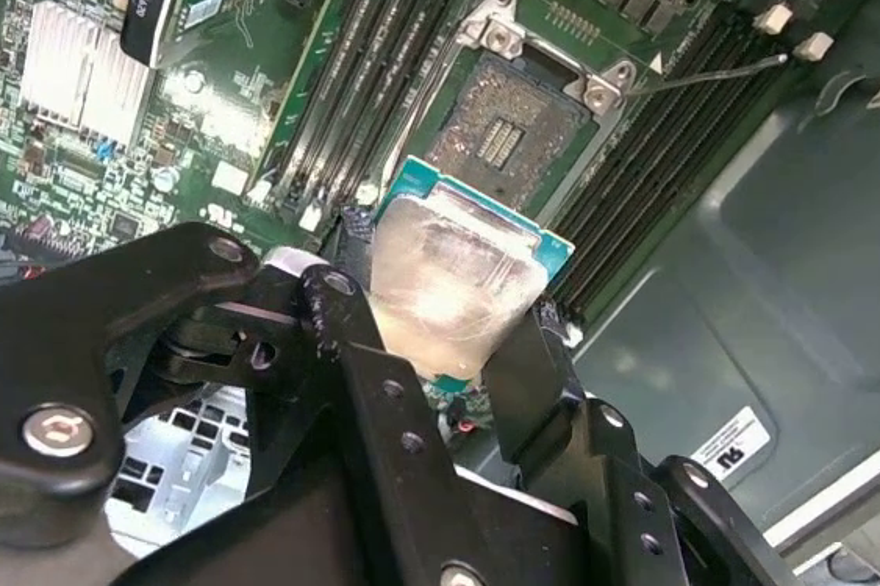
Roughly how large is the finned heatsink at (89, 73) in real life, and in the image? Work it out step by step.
Real size ≈ 4.6 cm
Endpoints: (27, 53), (147, 93)
Size in pixels = sqrt((147 - 27)^2 + (93 - 53)^2) = 126 px
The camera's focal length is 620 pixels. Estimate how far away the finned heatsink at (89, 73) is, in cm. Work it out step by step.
Depth = focal length * real size / size in pixels = 620 * 4.6 / 126 = 22.6 cm
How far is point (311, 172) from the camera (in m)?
0.26
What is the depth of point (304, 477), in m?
0.08
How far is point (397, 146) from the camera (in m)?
0.26
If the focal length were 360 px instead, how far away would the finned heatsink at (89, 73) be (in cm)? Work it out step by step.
Depth = focal length * real size / size in pixels = 360 * 4.6 / 126 = 13.1 cm
